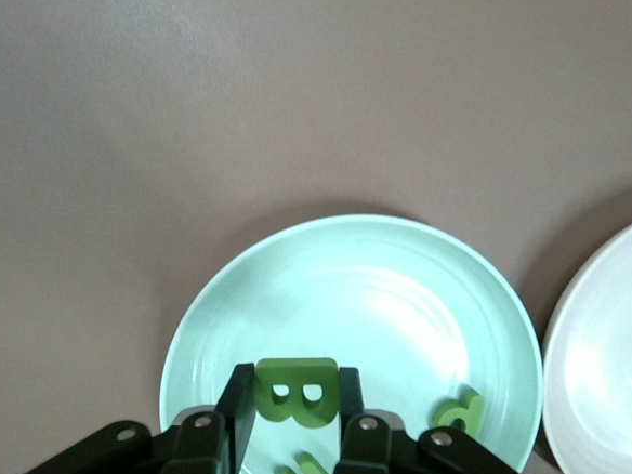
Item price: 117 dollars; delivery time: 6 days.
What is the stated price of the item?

The stated price of the item is 117 dollars.

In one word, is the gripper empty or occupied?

Occupied

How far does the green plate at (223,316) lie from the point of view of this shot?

Looking through the camera, the green plate at (223,316) is about 21.7 cm away.

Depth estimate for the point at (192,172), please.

The point at (192,172) sits 22.1 cm from the camera.

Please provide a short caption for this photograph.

A robotic gripper holds a green letter-shaped piece above a pale turquoise plate.

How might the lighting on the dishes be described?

Bright, with glossy reflections

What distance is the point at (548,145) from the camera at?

The point at (548,145) has a depth from the camera of 23.2 cm.

